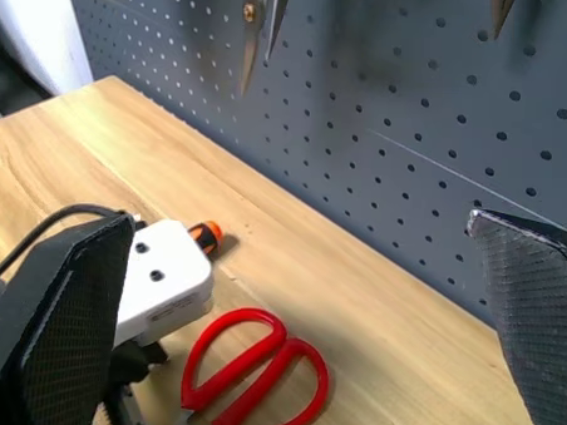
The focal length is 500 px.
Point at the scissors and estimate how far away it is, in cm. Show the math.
Position in the image: (276, 345)
Opposite edges: (183, 373), (328, 382)
Apparent size = √((328 − 183)² + (382 − 373)²) = 145 px
Real size ≈ 9.2 cm
Depth = focal length × real size / apparent size = 500 × 9.2 / 145 = 31.7 cm
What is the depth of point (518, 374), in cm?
8.6
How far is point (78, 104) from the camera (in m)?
0.602
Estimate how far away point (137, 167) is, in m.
0.493
